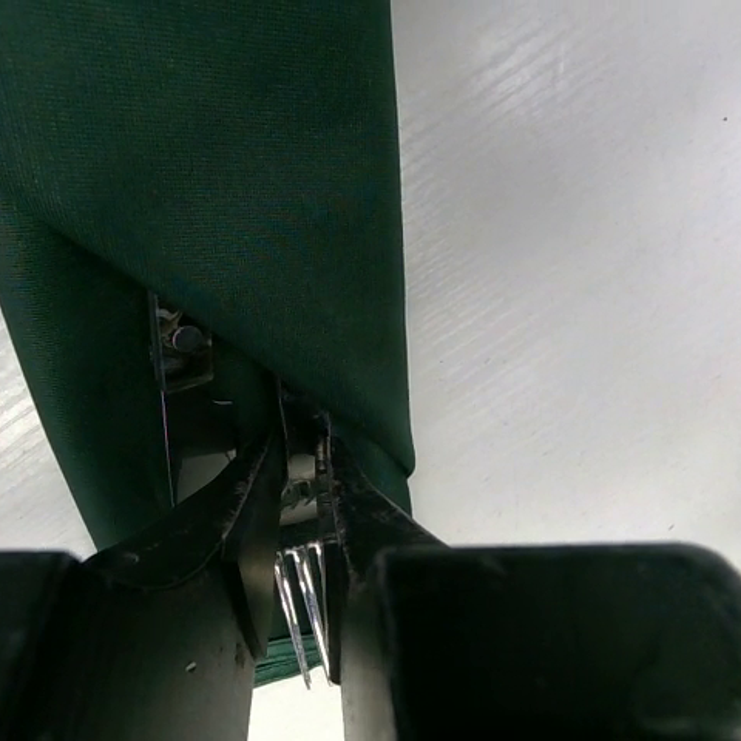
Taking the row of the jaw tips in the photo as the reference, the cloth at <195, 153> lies above it.
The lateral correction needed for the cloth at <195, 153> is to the left.
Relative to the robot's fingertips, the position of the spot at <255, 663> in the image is lower.
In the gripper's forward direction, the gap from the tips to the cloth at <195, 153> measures 2.2cm.
